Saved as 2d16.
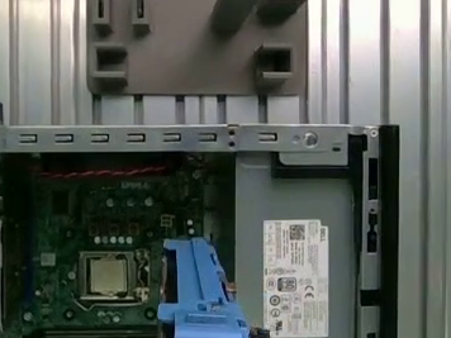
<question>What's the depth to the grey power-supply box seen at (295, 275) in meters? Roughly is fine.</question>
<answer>0.33 m.</answer>
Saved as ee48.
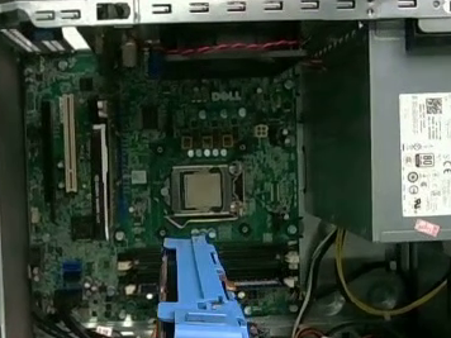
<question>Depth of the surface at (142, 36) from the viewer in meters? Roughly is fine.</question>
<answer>0.32 m.</answer>
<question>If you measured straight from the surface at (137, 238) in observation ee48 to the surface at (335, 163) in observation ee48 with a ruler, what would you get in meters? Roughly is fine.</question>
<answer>0.18 m.</answer>
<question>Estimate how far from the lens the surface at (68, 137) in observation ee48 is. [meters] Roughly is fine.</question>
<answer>0.42 m.</answer>
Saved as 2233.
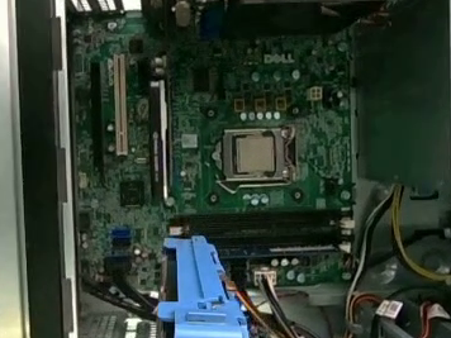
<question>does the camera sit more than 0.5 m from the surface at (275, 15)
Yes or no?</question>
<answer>No.</answer>
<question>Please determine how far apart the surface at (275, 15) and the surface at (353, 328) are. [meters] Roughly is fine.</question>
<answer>0.26 m.</answer>
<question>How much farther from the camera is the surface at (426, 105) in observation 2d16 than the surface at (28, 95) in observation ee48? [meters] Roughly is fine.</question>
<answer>0.08 m.</answer>
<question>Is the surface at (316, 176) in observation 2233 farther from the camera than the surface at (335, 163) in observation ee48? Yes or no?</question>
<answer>Yes.</answer>
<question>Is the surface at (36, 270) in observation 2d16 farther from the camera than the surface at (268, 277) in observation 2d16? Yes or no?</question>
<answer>Yes.</answer>
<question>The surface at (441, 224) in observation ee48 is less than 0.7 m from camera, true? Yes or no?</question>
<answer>Yes.</answer>
